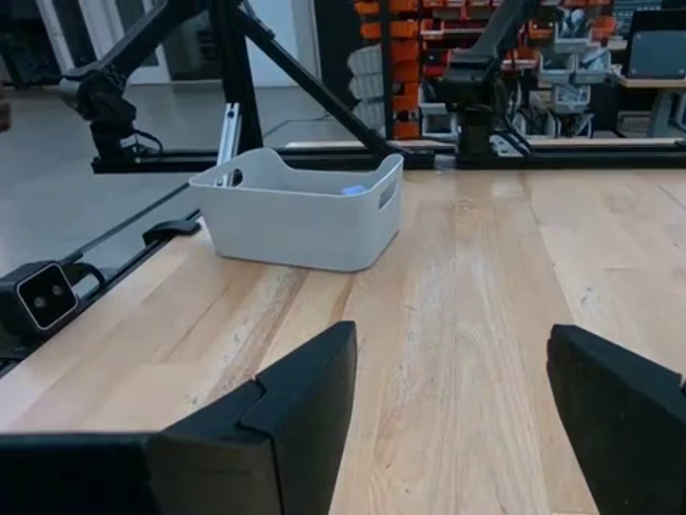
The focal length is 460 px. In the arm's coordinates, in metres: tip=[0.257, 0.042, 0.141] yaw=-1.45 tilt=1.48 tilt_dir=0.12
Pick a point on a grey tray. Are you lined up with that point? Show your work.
Grey tray: at (305, 221)
Where the gripper would land if lowered straight down: below the picture
Offset right in the picture ≈ -0.110 m
Offset up in the picture ≈ 0.323 m
Picture right, in the arm's axes = (cos(yaw), sin(yaw)) = (cos(-1.45), sin(-1.45)) = (0.121, -0.993)
Picture up, in the arm's axes = (-sin(yaw), cos(yaw)) = (0.993, 0.121)
Move = offset right × picture right + offset up × picture up = -0.110 × (0.121, -0.993) + 0.323 × (0.993, 0.121) = (0.307, 0.148) m
Target = tip + move = (0.257, 0.042) + (0.307, 0.148) = (0.564, 0.190) m
Distance to move = √(0.307² + 0.148²) = 0.341 m
Lined up (within 0.02 m)? 0.341 ≥ 0.02, so no
